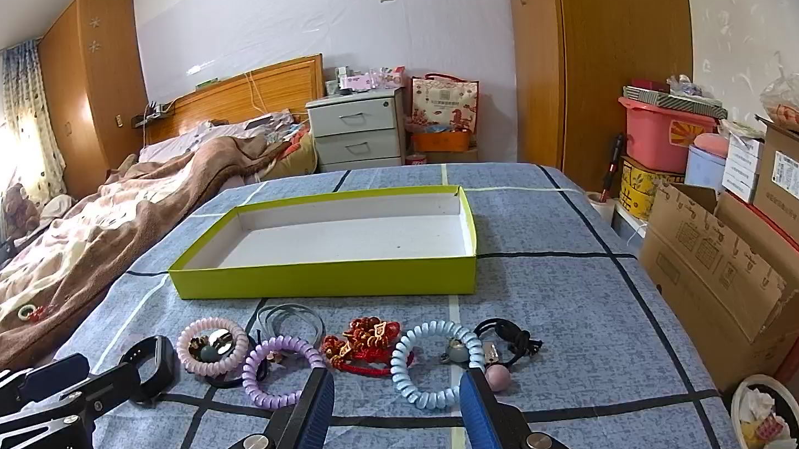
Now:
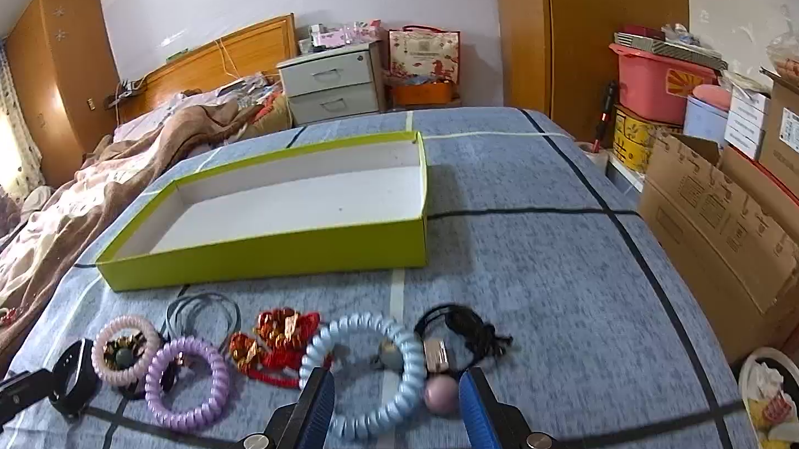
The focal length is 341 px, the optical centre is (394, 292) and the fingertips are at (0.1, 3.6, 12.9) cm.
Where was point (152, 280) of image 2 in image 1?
[226, 291]
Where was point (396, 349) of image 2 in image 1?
[463, 346]
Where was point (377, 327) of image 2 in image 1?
[449, 330]
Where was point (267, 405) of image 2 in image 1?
[360, 389]
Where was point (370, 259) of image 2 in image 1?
[430, 286]
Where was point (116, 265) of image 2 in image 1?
[187, 275]
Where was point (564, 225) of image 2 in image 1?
[575, 266]
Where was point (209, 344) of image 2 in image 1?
[306, 342]
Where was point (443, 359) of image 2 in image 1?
[495, 355]
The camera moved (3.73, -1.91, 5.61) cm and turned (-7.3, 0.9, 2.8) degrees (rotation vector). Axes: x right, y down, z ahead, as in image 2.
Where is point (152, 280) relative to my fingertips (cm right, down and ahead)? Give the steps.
Same point in image 1: (226, 291)
Lens distortion: too large to triangulate
Depth by eye ≈ 21.2 cm
Right of the camera ≈ -18.4 cm
Down from the camera ≈ -0.9 cm
From the fingertips = (right, down, depth) - fingertips = (-18.4, -0.9, 21.2) - (0.1, 3.6, 12.9) = (-18.5, -4.5, 8.3) cm
Is that point where the fingertips would close? no
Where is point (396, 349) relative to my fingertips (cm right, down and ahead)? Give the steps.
Same point in image 1: (463, 346)
Lens distortion: small
Without the rotation = (463, 346) rotated by (7.3, -0.9, -2.8) degrees = (458, 299)
Shift in x = 458 - 396 = 62 px
Pixels from centre = 458 - 394 = 64 px
Depth = (focal length · move right - pixels from centre · move ahead) / shift = (341 · 3.73 - 64 · 5.61) / 62 = (1271.93 - 359.04) / 62 = 912.89 / 62 = 14.7 cm
Right of the camera = (x - centre x) · depth / focal length = (396 - 394) · 14.7 / 341 = 0.1 cm
Down from the camera = (y - centre y) · depth / focal length = (349 - 292) · 14.7 / 341 = 2.5 cm
From the fingertips = (right, down, depth) - fingertips = (0.1, 2.5, 14.7) - (0.1, 3.6, 12.9) = (0.0, -1.1, 1.8) cm
Is that point where the fingertips would close? no
